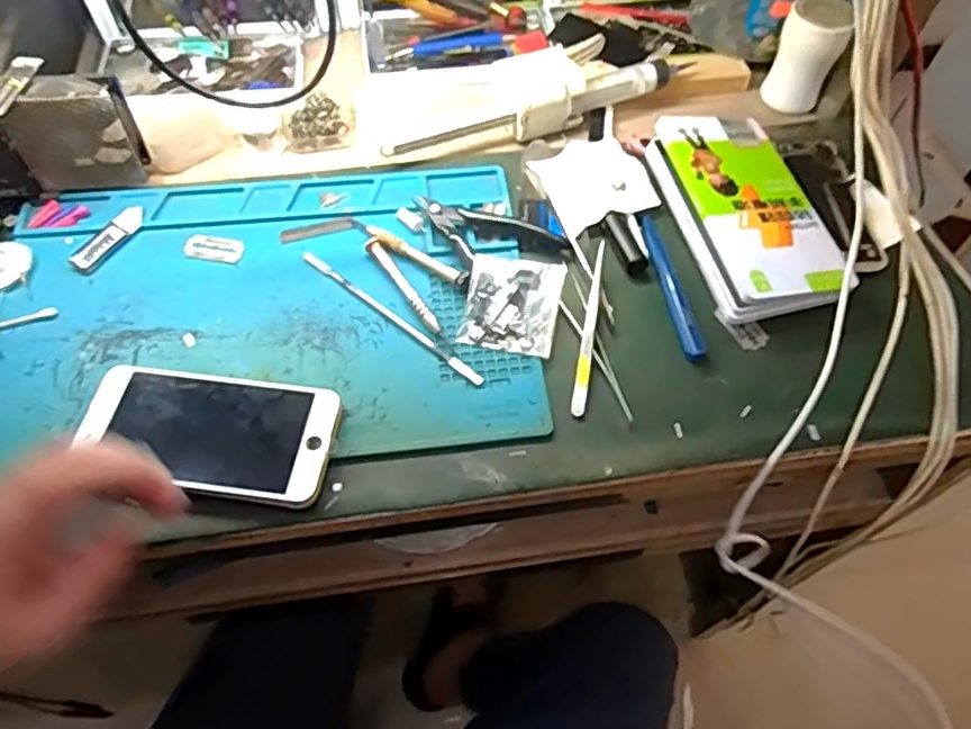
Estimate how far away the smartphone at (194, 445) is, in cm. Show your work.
Opposite edges: (85, 414), (331, 451)
Real size parallel to the image plane ≈ 15.6 cm
Size in the image = √((331 − 85)² + (451 − 414)²) = 249 px
Focal length ≈ 690 px
Distance from the camera = focal length × real size / size in the image = 690 × 15.6 / 249 = 43.2 cm
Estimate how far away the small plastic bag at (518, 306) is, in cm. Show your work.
Opposite edges: (523, 258), (505, 352)
Real size parallel to the image plane ≈ 6.8 cm
Size in the image = √((523 − 505)² + (352 − 258)²) = 96 px
Distance from the camera = focal length × real size / size in the image = 690 × 6.8 / 96 = 48.9 cm
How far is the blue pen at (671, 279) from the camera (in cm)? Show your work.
Opposite edges: (645, 213), (699, 360)
Real size parallel to the image plane ≈ 11.5 cm
Size in the image = √((699 − 645)² + (360 − 213)²) = 157 px
Distance from the camera = focal length × real size / size in the image = 690 × 11.5 / 157 = 50.5 cm
